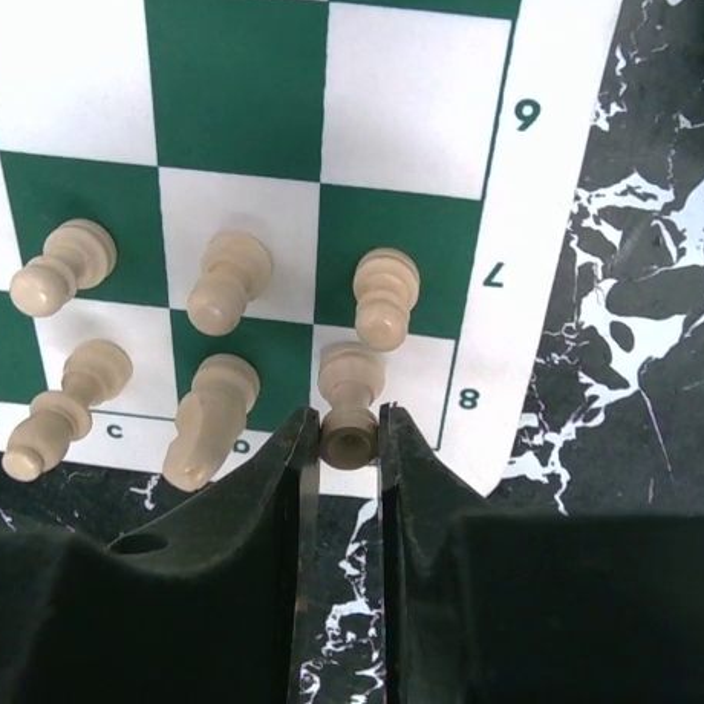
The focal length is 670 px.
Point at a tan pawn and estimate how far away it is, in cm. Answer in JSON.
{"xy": [98, 366], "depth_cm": 17.1}
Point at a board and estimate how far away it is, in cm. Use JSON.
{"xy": [342, 110], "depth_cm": 14.0}
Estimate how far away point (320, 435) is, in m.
0.147
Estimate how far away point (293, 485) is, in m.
0.108
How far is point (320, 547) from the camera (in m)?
0.215
